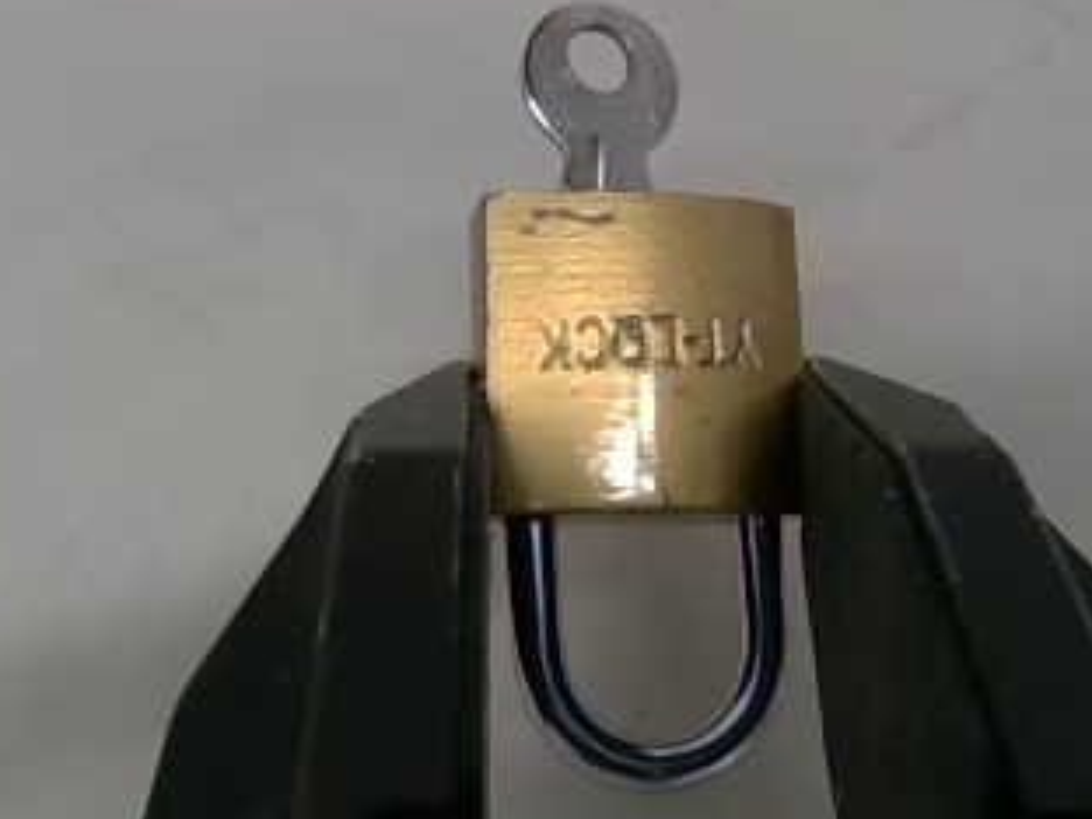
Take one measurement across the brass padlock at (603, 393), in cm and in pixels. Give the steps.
Real span ≈ 2.2 cm
Opposite edges: (488, 393), (792, 393)
Apparent span = 792 - 488 = 304 px
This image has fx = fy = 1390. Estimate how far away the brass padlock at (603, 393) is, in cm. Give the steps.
Distance = focal length · real span / apparent span = 1390 · 2.2 / 304 = 10.1 cm
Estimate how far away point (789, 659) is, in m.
0.11
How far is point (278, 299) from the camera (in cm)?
13.7
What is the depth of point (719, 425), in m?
0.10
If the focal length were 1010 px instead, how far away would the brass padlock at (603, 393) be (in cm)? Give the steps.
Distance = focal length · real span / apparent span = 1010 · 2.2 / 304 = 7.3 cm
